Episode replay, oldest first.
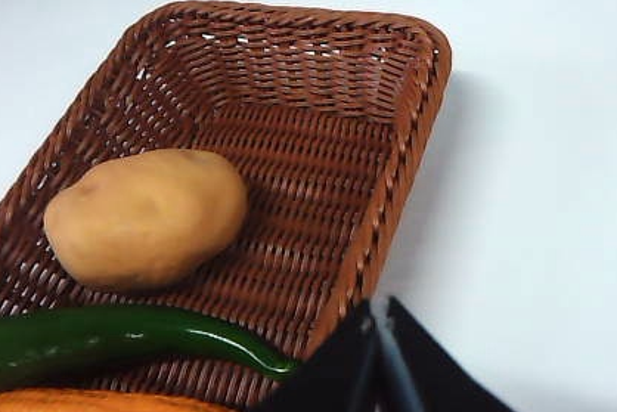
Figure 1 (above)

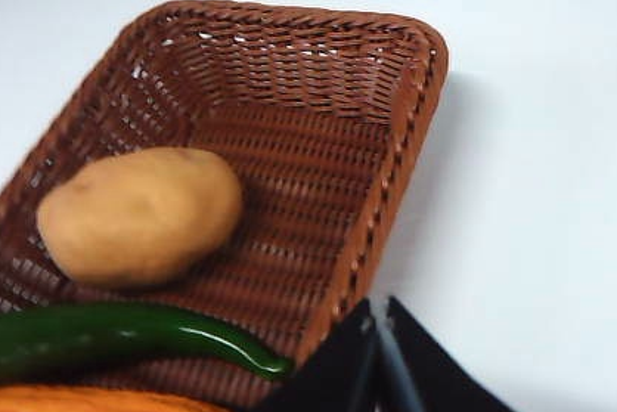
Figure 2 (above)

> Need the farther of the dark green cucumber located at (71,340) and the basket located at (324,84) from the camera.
basket
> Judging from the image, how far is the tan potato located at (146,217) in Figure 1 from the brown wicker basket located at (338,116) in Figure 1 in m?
0.139
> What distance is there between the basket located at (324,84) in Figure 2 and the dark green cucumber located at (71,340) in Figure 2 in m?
0.190
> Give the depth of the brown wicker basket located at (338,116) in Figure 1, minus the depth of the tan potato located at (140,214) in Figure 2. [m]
0.099
